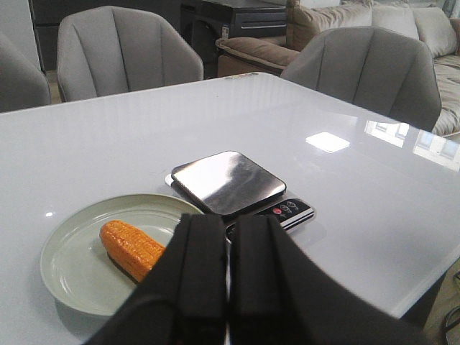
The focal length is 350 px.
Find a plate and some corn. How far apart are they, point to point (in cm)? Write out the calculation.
Plate: pixel (80, 276), depth: about 39.3 cm
Corn: pixel (130, 247), depth: about 38.8 cm
Gap in the image plane: about 6.5 cm
Depth gap = 39.3 - 38.8 = 0.5 cm
Straight-line distance = sqrt(gap in the image plane^2 + depth gap^2) = sqrt(6.5^2 + 0.5^2) = 6.5 cm
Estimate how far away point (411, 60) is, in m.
1.037
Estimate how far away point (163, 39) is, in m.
1.239
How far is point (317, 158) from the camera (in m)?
0.694
